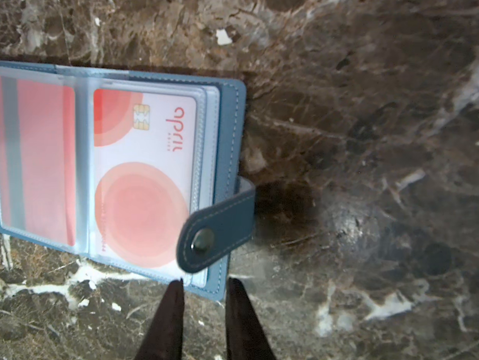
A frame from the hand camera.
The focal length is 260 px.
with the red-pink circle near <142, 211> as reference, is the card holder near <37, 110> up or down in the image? up
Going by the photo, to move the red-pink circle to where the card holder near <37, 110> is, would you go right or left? left
